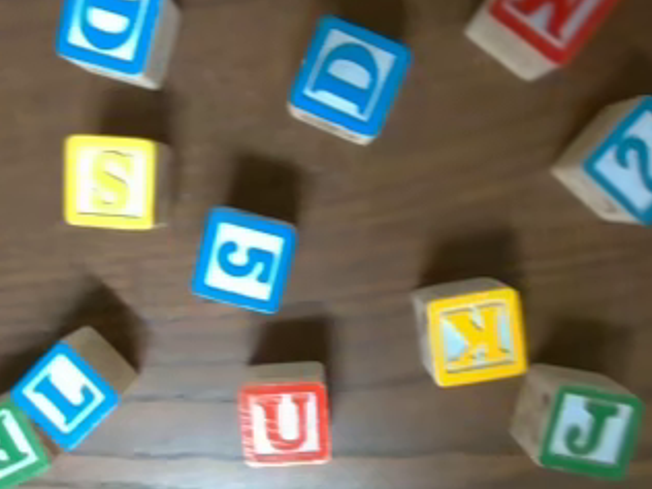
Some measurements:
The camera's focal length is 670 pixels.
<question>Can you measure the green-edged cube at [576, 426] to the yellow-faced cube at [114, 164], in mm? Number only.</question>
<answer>180</answer>
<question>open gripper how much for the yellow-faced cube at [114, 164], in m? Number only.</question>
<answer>0.033</answer>
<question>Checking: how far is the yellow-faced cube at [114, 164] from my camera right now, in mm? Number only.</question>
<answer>224</answer>
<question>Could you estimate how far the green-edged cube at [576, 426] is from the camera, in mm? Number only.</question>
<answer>228</answer>
